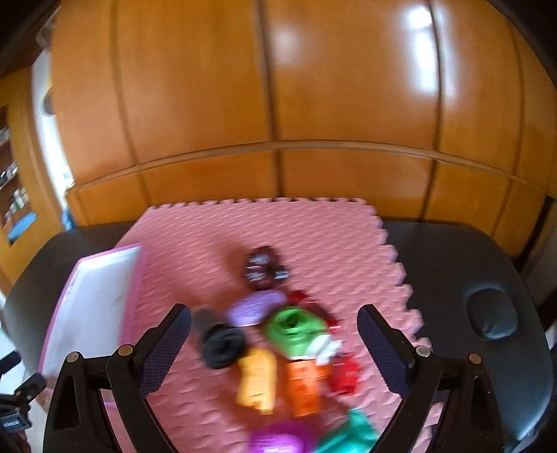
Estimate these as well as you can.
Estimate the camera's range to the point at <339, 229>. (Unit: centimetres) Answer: approx. 38.7 cm
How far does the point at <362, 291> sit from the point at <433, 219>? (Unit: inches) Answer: approx. 15.3 in
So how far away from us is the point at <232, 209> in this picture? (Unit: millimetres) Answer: approx. 471 mm
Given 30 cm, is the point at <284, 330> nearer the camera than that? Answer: yes
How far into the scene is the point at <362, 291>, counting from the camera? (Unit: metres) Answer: approx. 0.276 m
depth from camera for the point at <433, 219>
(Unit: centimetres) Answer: approx. 46.6 cm
